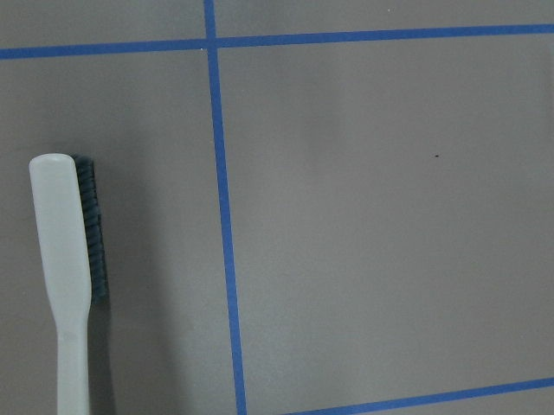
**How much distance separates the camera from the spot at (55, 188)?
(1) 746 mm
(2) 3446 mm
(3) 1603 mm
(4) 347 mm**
(4) 347 mm

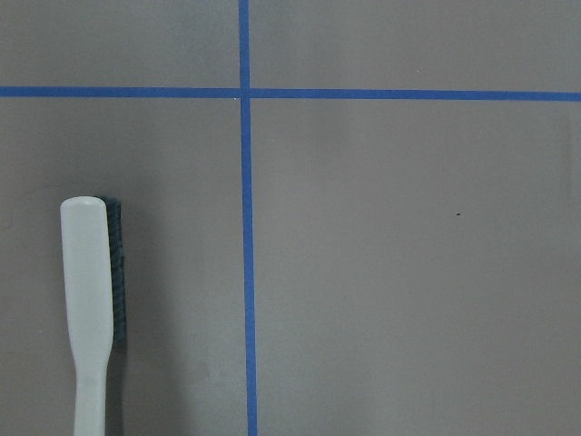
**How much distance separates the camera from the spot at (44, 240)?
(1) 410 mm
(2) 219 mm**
(1) 410 mm

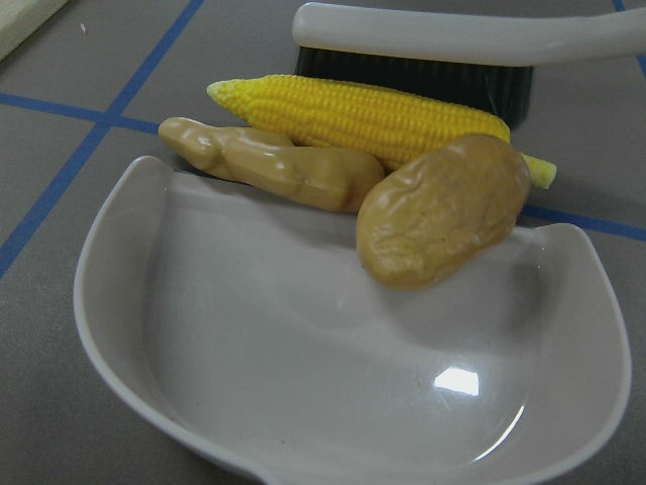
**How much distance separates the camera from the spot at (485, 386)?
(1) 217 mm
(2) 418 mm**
(1) 217 mm

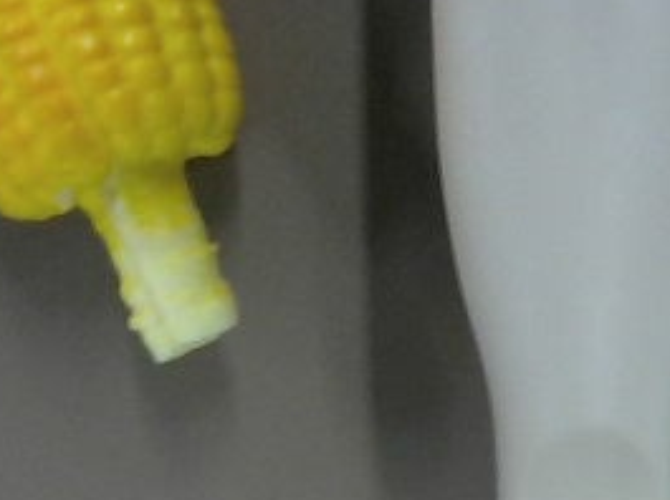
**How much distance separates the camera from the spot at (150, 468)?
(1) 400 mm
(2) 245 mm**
(2) 245 mm

